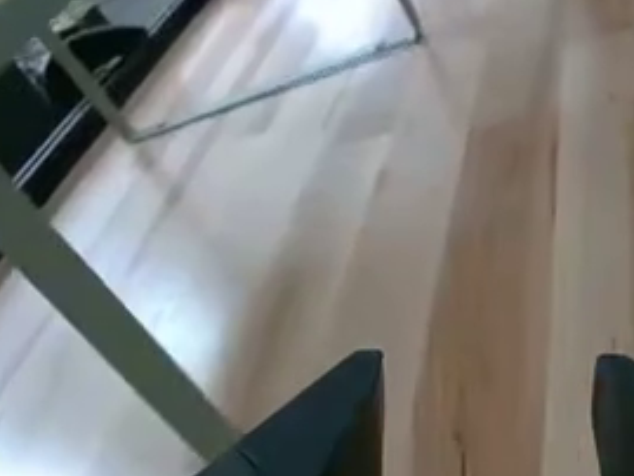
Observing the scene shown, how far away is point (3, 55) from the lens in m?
0.199

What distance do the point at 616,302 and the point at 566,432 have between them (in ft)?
0.167

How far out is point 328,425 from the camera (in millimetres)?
81

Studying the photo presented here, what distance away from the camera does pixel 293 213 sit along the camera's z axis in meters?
0.390

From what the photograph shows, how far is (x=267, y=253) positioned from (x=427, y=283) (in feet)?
0.337

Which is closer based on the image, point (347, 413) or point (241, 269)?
point (347, 413)

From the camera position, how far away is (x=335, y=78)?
49.8cm

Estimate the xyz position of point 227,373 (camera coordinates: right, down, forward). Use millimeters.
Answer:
(-35, 55, 316)

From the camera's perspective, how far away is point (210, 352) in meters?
0.334

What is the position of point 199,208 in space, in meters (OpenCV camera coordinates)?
(-0.065, -0.016, 0.451)

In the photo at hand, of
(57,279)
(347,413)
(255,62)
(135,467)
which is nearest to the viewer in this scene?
(347,413)

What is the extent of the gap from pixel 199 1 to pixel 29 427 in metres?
0.569

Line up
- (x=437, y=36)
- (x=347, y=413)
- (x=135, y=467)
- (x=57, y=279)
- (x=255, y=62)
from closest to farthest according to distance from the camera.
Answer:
(x=347, y=413)
(x=57, y=279)
(x=135, y=467)
(x=437, y=36)
(x=255, y=62)

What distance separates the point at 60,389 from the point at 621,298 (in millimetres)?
259

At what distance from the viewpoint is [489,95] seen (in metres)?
0.384

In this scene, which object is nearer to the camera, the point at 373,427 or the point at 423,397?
the point at 373,427

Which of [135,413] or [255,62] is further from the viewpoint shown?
[255,62]

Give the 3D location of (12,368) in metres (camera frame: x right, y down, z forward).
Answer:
(-0.152, 0.067, 0.411)

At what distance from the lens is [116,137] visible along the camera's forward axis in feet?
2.049

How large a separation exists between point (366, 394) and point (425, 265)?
21.8 centimetres

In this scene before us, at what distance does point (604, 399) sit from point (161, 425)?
0.798 feet

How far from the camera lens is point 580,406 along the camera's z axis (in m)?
0.215

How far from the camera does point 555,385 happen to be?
0.227 meters
